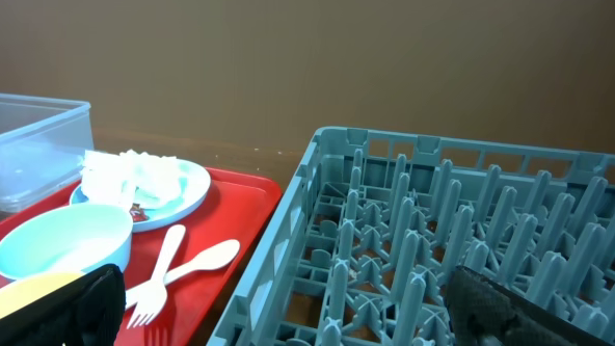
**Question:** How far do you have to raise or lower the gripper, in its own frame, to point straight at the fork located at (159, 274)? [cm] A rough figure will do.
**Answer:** 17 down

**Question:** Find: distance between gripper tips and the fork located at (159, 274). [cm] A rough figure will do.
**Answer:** 28

